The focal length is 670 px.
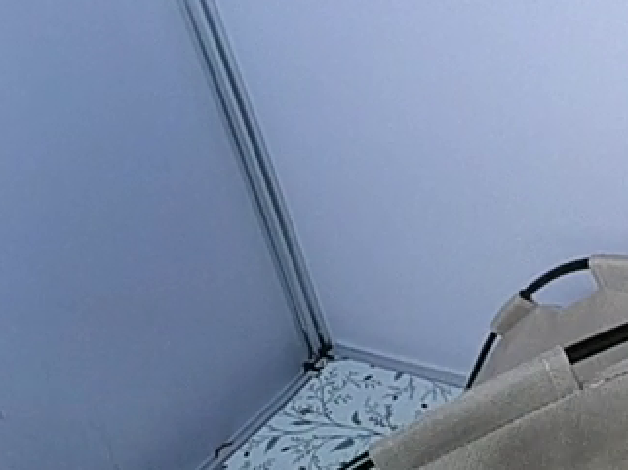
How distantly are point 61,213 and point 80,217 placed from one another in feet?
0.081

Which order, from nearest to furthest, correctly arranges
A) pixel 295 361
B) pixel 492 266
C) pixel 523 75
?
pixel 523 75, pixel 492 266, pixel 295 361

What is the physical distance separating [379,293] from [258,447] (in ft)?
0.818

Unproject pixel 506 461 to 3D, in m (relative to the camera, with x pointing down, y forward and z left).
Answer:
(0.082, 0.230, -0.072)

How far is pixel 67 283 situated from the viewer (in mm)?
698

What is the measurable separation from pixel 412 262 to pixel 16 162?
0.464 metres

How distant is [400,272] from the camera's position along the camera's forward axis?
815mm

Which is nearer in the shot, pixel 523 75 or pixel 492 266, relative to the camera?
pixel 523 75

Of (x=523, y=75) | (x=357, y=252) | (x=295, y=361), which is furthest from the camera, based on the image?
(x=295, y=361)

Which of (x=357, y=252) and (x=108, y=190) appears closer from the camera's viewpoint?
(x=108, y=190)

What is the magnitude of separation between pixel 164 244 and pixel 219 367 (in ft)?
0.629

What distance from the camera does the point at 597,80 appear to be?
0.541 m

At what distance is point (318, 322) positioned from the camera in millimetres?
970

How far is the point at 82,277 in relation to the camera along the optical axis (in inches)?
28.04

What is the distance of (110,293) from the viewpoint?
0.738 meters

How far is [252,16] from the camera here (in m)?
0.757

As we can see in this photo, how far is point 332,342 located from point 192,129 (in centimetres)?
37.9

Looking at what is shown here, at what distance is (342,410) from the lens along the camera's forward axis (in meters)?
0.824

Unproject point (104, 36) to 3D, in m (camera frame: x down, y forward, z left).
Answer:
(-0.226, 0.702, 0.233)

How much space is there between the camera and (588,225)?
0.614 metres

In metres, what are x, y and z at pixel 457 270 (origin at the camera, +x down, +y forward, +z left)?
(0.040, 0.755, -0.165)

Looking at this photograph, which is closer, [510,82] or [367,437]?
[510,82]

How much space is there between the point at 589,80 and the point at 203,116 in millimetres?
471
